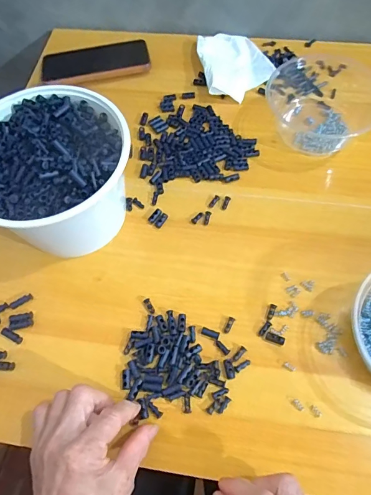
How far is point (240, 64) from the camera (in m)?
0.540
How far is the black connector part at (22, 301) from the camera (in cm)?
40.7
